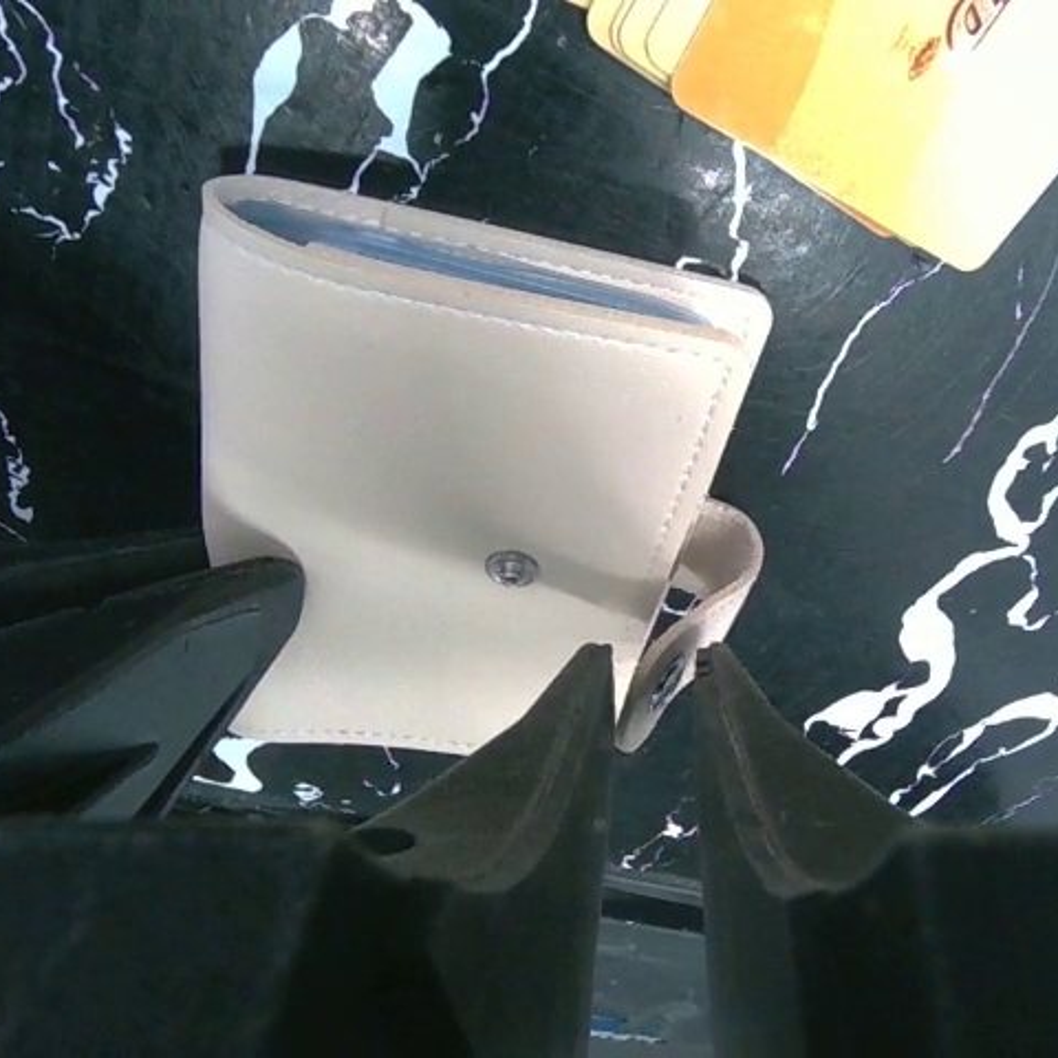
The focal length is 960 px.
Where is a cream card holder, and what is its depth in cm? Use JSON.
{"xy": [477, 380], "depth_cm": 13.5}
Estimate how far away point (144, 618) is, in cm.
13.2
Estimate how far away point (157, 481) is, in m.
0.158
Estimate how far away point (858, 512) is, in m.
0.179
